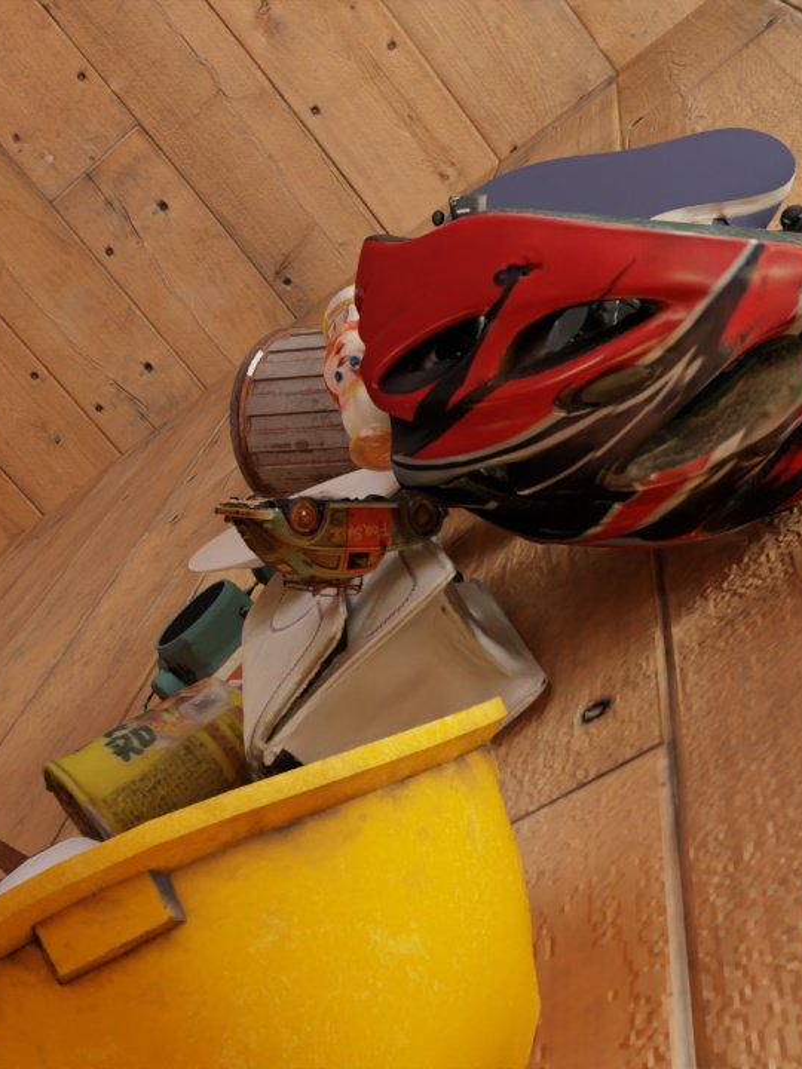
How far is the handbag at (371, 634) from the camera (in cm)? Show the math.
Opposite edges: (242, 676), (546, 676)
Real size ~ 15.7 cm
Size in the image = 546 - 242 = 304 px
Focal length ~ 1360 px
Distance = focal length * real size / size in the image = 1360 * 15.7 / 304 = 70.2 cm
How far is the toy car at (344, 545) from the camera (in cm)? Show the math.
Opposite edges: (225, 519), (446, 512)
Real size ~ 10.1 cm
Size in the image = sqrt((446 - 225)**2 + (519 - 512)**2) = 221 px
Distance = focal length * real size / size in the image = 1360 * 10.1 / 221 = 62.2 cm
